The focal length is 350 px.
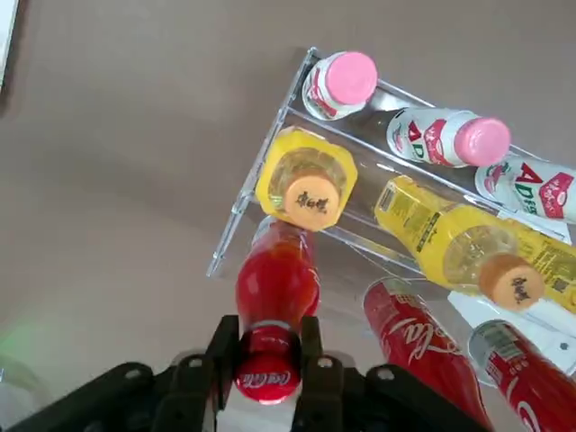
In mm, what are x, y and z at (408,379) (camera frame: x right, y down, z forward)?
(34, 45, 99)

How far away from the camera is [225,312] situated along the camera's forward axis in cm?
55.1

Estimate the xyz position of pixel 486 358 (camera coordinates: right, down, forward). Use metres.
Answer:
(0.181, 0.127, 0.319)

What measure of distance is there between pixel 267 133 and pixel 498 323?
347 mm

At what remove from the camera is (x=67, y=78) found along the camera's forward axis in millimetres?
457

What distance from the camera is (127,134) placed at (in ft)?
1.563

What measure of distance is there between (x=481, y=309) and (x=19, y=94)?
650 millimetres

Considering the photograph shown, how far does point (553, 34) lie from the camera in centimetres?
43.9

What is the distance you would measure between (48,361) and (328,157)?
0.624m

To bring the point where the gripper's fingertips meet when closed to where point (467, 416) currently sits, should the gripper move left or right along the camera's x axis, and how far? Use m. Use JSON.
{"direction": "right", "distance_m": 0.052}

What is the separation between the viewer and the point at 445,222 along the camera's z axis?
244 mm

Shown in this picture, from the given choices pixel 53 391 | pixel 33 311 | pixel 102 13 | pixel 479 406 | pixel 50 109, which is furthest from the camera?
pixel 53 391

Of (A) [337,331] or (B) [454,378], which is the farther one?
(A) [337,331]

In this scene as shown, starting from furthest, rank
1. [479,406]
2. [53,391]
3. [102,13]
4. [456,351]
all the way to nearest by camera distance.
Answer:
[53,391] → [102,13] → [456,351] → [479,406]

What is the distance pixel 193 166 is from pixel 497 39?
0.430m

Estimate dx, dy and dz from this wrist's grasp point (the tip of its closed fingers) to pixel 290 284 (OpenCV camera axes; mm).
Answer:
(9, -18, 25)

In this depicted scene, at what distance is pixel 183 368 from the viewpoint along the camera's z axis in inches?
4.14

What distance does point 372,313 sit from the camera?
30.5cm

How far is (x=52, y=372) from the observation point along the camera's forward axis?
0.584m

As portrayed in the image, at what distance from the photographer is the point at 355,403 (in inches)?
3.87

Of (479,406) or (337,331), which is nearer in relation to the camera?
(479,406)

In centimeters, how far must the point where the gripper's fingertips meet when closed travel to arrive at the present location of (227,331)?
2.9

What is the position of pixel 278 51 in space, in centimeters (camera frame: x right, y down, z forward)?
(-1.4, -21.8, 44.7)

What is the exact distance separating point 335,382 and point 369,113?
42.0cm

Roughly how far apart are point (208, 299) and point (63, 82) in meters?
0.362

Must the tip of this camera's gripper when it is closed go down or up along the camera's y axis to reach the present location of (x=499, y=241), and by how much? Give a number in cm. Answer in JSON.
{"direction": "up", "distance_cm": 3.7}
